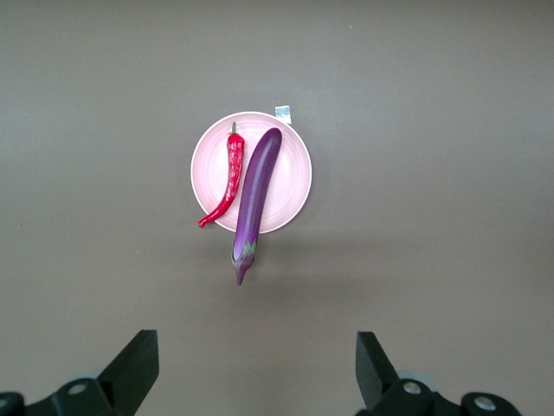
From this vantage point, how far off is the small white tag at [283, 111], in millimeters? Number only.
551
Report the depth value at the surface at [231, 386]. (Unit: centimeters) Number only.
61.7
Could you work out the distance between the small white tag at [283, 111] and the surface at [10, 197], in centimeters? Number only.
51.0
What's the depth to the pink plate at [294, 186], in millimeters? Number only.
552
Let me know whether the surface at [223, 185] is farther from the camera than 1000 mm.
No
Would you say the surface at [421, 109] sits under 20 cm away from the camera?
No
